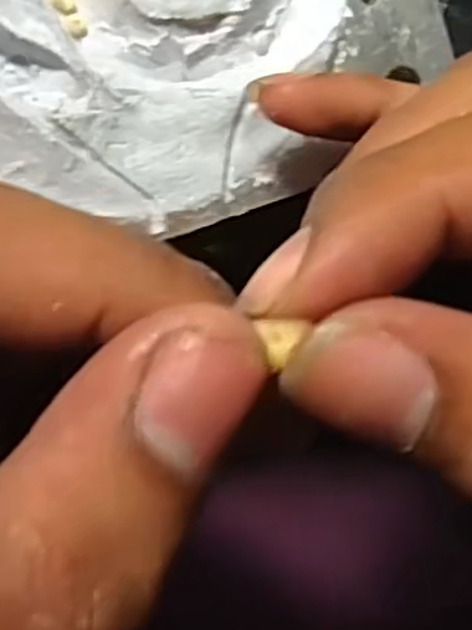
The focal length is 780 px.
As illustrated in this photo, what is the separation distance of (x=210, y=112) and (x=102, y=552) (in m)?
0.102

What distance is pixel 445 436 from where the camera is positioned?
87 mm

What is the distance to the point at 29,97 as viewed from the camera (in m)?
0.147

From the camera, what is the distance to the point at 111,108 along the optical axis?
0.153 meters

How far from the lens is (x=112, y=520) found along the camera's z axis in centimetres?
7.8

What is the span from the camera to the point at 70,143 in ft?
0.494

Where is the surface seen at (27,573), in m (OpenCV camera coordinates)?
(-0.018, 0.022, 0.074)

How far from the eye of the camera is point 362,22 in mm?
165

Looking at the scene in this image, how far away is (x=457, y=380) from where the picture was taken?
0.085 meters

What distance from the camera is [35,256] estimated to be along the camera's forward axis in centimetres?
8.6

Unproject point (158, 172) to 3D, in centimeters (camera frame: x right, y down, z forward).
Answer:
(-1.6, -3.0, 15.8)

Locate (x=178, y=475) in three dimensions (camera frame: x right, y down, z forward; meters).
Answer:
(-0.006, 0.016, 0.083)

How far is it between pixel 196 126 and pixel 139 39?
2.1cm

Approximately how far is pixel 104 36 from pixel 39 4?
0.051ft

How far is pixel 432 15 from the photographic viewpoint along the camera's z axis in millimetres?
169
